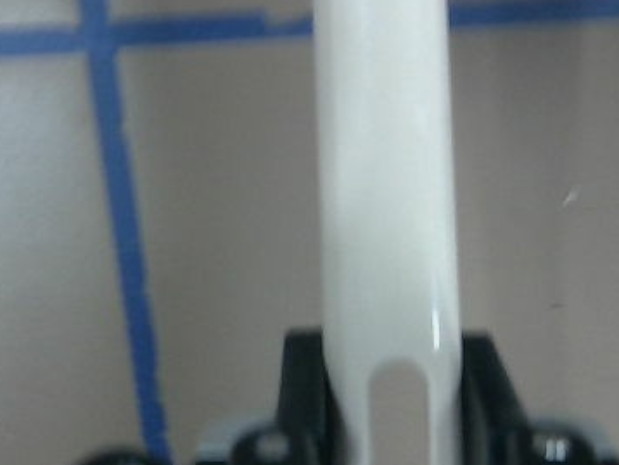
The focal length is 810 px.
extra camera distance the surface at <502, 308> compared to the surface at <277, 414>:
16.5 cm
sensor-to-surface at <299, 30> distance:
25.7 cm
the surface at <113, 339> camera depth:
29.3 cm
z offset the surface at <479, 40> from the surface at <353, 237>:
11.9 cm
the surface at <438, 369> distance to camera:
14.0 cm
